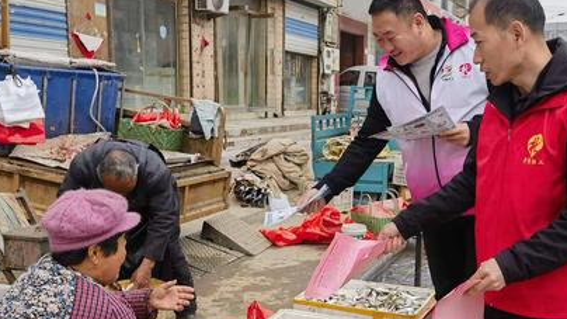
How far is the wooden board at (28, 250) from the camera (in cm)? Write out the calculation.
Edges: (24, 227), (24, 270)
Physical size ≈ 27.9 cm
Size in pixels = 270 - 227 = 43 px
Focal length ≈ 610 px
Distance from the camera = focal length × physical size / size in pixels = 610 × 27.9 / 43 = 395.8 cm
